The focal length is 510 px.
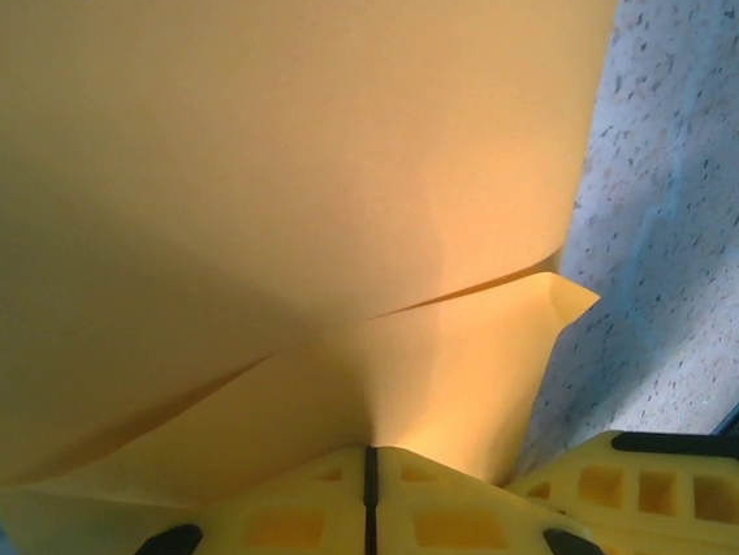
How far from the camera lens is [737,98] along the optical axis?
0.133 meters

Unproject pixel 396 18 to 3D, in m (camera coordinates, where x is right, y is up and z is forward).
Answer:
(0.003, 0.032, 0.063)

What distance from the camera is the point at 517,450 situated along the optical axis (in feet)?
0.434

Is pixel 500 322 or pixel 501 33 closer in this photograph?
pixel 501 33

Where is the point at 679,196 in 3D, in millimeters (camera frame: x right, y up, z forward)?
(83, 22, 135)

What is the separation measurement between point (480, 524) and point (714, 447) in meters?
0.082

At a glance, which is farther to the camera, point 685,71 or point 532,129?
point 685,71

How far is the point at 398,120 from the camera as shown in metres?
0.069

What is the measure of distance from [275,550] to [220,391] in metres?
0.021

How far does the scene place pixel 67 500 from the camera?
5.9 cm

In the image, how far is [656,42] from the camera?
0.100 metres

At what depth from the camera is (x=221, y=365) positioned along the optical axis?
0.217 ft

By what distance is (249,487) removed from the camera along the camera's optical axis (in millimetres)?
74

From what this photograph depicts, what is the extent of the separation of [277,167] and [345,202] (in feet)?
0.037

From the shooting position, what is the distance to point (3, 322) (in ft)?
0.160

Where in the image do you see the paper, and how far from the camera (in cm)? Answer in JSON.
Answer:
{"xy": [273, 171], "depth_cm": 6.0}

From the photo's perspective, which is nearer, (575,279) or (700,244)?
(575,279)

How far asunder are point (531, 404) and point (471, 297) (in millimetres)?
49
